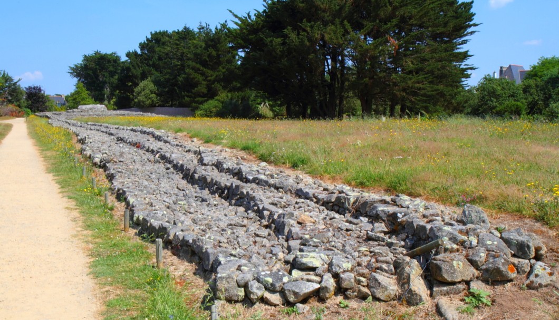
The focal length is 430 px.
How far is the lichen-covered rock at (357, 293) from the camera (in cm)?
487.1
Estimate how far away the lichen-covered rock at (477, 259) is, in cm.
484.4
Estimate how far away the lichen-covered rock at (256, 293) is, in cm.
494.5
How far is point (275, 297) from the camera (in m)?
4.910
